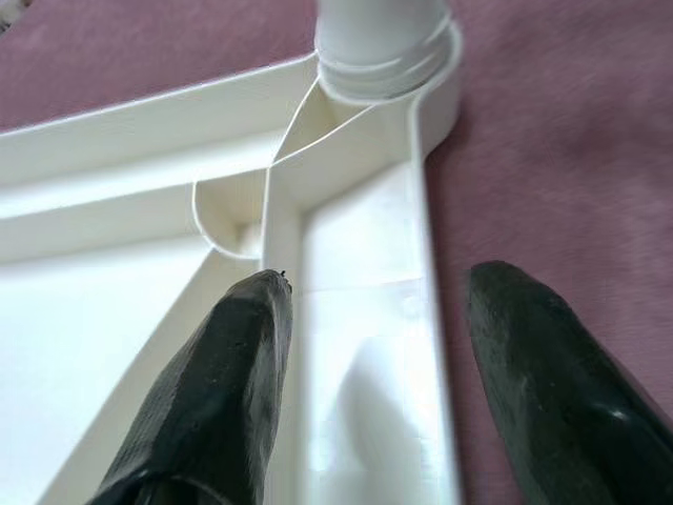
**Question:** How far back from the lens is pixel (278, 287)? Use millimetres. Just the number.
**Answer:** 89

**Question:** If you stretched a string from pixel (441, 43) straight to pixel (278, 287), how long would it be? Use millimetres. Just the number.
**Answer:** 112

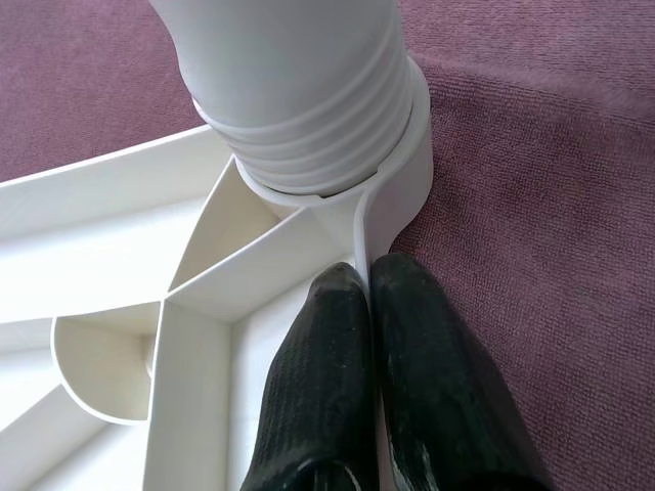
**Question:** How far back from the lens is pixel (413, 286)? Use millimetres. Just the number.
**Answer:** 74

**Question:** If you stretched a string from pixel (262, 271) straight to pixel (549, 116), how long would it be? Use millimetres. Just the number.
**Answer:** 105

